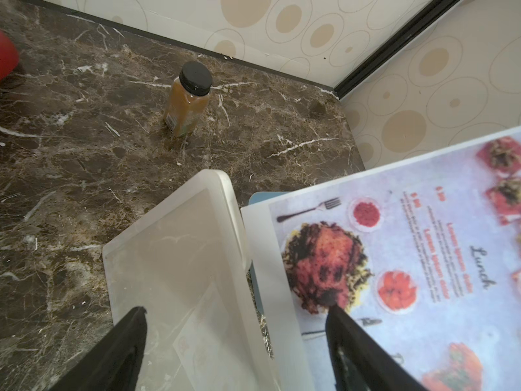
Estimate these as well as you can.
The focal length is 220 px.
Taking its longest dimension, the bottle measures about 10.9 centimetres.
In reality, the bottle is 5.4 centimetres wide.
